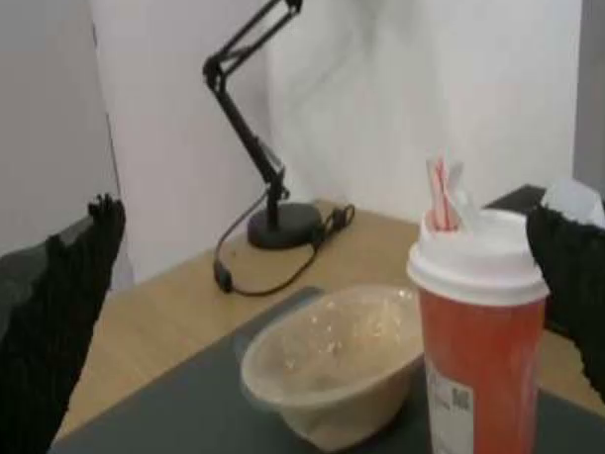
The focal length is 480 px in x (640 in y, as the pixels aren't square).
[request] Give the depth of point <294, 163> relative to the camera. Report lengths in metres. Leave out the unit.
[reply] 1.17
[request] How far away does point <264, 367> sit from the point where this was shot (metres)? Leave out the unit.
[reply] 0.47
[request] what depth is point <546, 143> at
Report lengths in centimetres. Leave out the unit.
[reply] 73
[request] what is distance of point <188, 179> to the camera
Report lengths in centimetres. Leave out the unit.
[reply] 121
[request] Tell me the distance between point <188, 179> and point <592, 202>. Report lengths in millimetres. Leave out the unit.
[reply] 892
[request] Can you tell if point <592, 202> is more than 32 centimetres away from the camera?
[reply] yes
